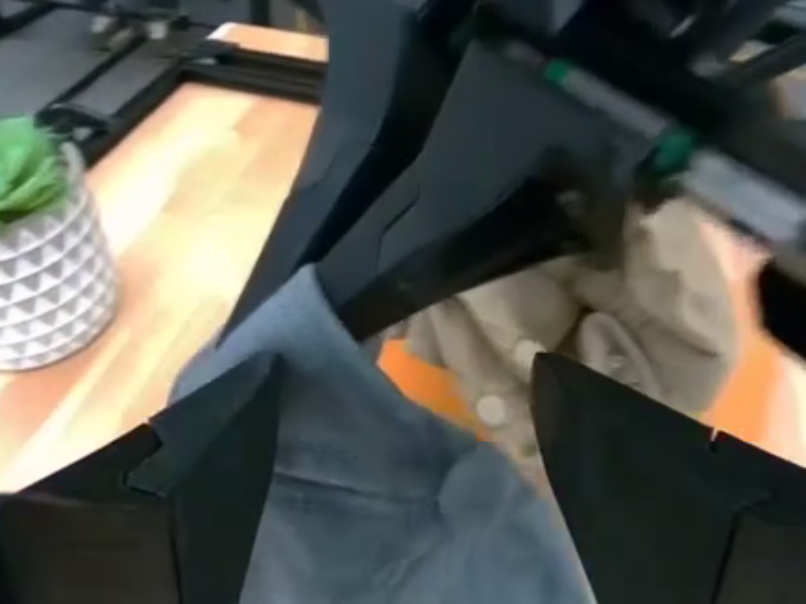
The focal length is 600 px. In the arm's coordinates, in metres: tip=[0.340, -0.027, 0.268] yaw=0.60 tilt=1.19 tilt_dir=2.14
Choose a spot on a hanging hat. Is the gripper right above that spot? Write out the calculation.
Hanging hat: at (366, 447)
Where the gripper would land: (379, 425)
Gap right in the picture ≈ -0.001 m
Gap up in the picture ≈ 0.001 m
Picture right, in the arm's axes = (cos(yaw), sin(yaw)) = (cos(0.60), sin(0.60)) = (0.825, 0.565)
Picture up, in the arm's axes = (-sin(yaw), cos(yaw)) = (-0.565, 0.825)
Move = gap right × picture right + gap up × picture up = -0.001 × (0.825, 0.565) + 0.001 × (-0.565, 0.825) = (-0.001, 0.000) m
Goal = tip + move = (0.340, -0.027) + (-0.001, 0.000) = (0.339, -0.027) m
Length of the move = √((-0.001)² + 0.000²) = 0.001 m
Lined up (within 0.02 m)? 0.001 < 0.02, so yes
